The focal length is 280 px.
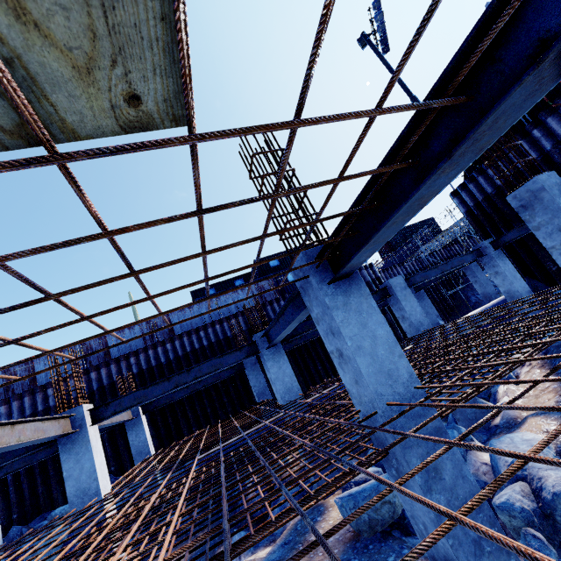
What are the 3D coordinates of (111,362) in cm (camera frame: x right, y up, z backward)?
(-937, -455, -1558)

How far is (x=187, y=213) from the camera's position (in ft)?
4.70

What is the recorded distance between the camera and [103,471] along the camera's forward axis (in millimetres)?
6520

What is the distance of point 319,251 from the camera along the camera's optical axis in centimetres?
361

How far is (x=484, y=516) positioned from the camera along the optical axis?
279 cm

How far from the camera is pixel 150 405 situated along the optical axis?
11406 millimetres

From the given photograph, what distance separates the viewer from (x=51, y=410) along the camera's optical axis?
560 inches

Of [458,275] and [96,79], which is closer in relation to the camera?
[96,79]

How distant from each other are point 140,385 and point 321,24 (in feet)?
58.5

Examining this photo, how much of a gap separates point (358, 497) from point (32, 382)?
19807 mm

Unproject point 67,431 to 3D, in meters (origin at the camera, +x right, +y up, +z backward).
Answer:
(-4.71, -3.35, -6.21)

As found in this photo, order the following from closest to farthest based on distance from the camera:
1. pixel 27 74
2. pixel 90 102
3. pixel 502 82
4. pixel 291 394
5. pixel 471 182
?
pixel 27 74
pixel 90 102
pixel 502 82
pixel 291 394
pixel 471 182

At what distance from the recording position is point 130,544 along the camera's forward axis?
2559 millimetres

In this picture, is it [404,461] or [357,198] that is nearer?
[357,198]

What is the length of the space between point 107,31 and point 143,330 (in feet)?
67.1

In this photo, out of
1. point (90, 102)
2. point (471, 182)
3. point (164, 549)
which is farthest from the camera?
point (471, 182)

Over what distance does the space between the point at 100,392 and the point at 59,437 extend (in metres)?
10.5

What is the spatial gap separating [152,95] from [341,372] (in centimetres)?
341

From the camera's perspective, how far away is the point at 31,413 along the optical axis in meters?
14.1

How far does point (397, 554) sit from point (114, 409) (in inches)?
257

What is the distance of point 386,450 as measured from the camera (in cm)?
206

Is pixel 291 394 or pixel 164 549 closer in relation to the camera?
pixel 164 549

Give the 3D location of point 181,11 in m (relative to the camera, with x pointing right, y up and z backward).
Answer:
(-0.26, 0.70, -0.73)
